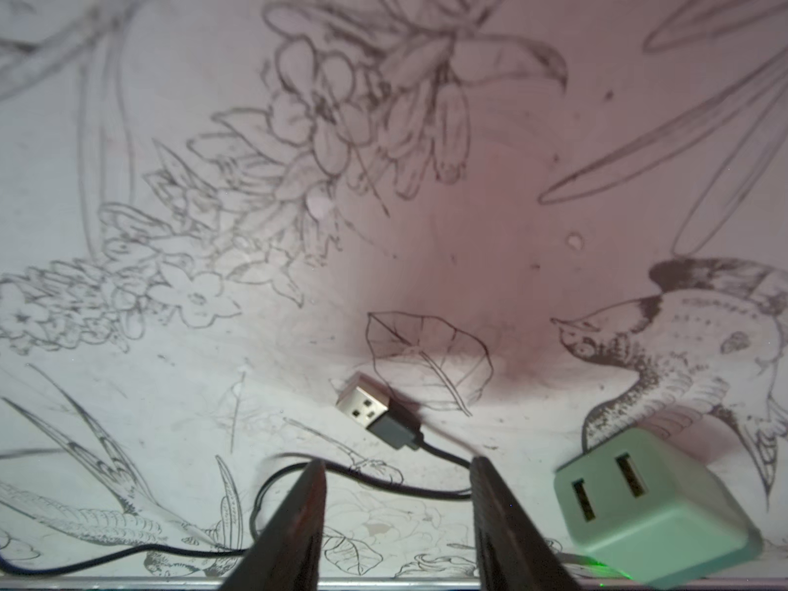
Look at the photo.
the loose green adapter at (649, 506) distance from viewpoint (centimetres): 9.9
sideways and up-down TCP shift to the loose green adapter at (649, 506) (centimetres; positive means right and up): [7.5, -1.1]
